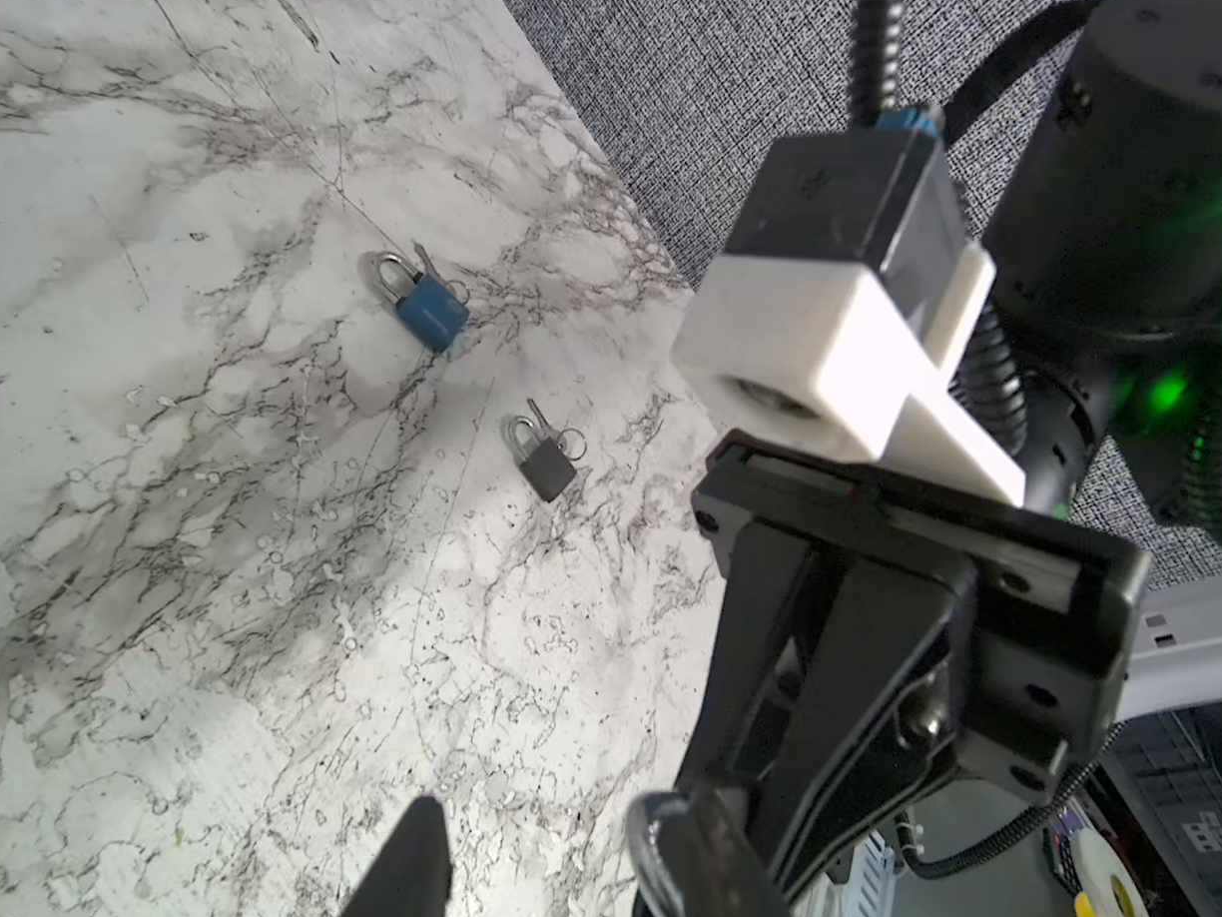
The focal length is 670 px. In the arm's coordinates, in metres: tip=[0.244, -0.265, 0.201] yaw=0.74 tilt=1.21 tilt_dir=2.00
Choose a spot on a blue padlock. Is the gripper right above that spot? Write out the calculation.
Blue padlock: at (429, 305)
Spot straight below the gripper: (556, 836)
Gap right in the picture: about 0.049 m, after correcting for the viewing angle (in raw pixels, the point is left of the landing spot)
Gap up in the picture: about 0.280 m
Picture right, in the arm's axes = (cos(yaw), sin(yaw)) = (cos(0.74), sin(0.74)) = (0.738, 0.674)
Picture up, in the arm's axes = (-sin(yaw), cos(yaw)) = (-0.674, 0.738)
Move = gap right * picture right + gap up * picture up = 0.049 * (0.738, 0.674) + 0.280 * (-0.674, 0.738) = (-0.153, 0.240) m
Goal = tip + move = (0.244, -0.265) + (-0.153, 0.240) = (0.091, -0.025) m
Length of the move = sqrt((-0.153)^2 + 0.240^2) = 0.285 m
Lined up (within 0.02 m)? 0.285 >= 0.02, so no
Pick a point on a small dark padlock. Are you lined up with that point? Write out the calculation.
Small dark padlock: at (543, 459)
Spot straight below the gripper: (556, 836)
Gap right in the picture: about 0.142 m
Gap up in the picture: about 0.224 m
Picture right, in the arm's axes = (cos(yaw), sin(yaw)) = (cos(0.74), sin(0.74)) = (0.738, 0.674)
Picture up, in the arm's axes = (-sin(yaw), cos(yaw)) = (-0.674, 0.738)
Move = gap right * picture right + gap up * picture up = 0.142 * (0.738, 0.674) + 0.224 * (-0.674, 0.738) = (-0.046, 0.261) m
Goal = tip + move = (0.244, -0.265) + (-0.046, 0.261) = (0.198, -0.004) m
Length of the move = sqrt((-0.046)^2 + 0.261^2) = 0.265 m
Lined up (within 0.02 m)? 0.265 >= 0.02, so no
